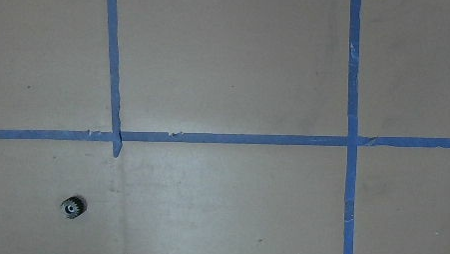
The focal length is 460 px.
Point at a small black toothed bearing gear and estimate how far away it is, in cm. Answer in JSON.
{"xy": [74, 205], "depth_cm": 49.6}
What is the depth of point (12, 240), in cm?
51.5
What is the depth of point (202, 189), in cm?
49.2
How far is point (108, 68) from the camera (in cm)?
47.7
